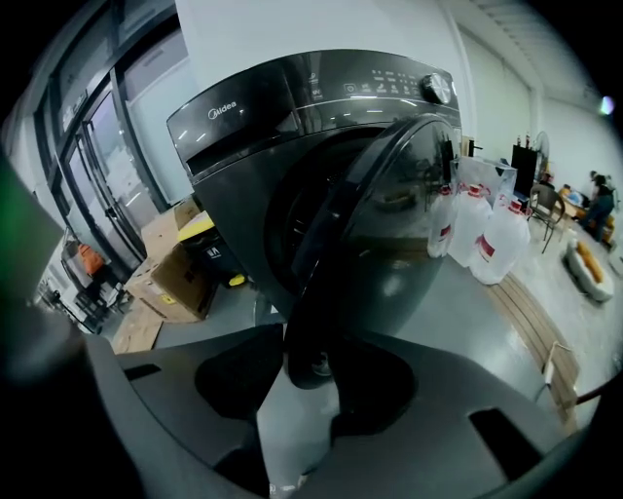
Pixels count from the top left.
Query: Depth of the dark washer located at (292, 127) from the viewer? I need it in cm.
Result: ~16.9 centimeters
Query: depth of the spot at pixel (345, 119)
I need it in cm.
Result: ~16.7 centimeters
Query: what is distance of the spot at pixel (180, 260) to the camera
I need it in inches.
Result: ~29.9 inches
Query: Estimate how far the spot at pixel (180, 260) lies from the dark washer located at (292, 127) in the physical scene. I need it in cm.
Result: ~102.0 centimeters
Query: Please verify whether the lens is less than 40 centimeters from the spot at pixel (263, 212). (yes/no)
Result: yes
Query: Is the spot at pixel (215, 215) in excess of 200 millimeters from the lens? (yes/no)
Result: yes
